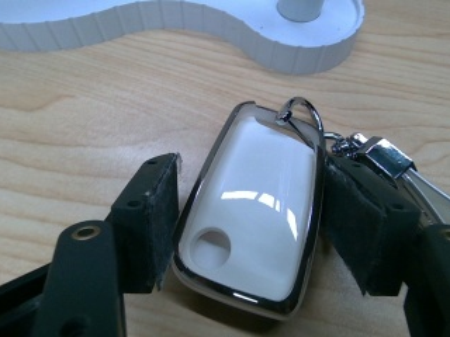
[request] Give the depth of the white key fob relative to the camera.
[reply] 9.6 cm
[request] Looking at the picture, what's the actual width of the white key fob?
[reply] 4.0 cm
